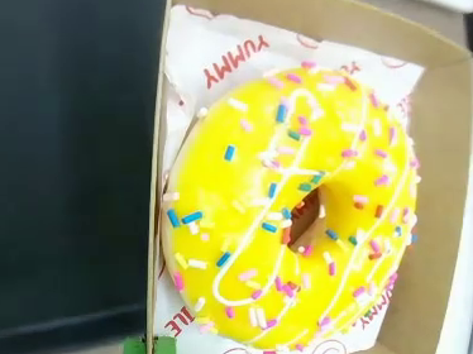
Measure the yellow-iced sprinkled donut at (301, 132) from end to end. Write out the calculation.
Actual span ≈ 8.3 cm
Edge pixels: (226, 335), (353, 80)
Apparent span = sqrt((353 - 226)^2 + (335 - 80)^2) = 285 px
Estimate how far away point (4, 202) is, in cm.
24.0
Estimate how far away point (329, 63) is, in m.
0.148
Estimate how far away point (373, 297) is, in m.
0.142
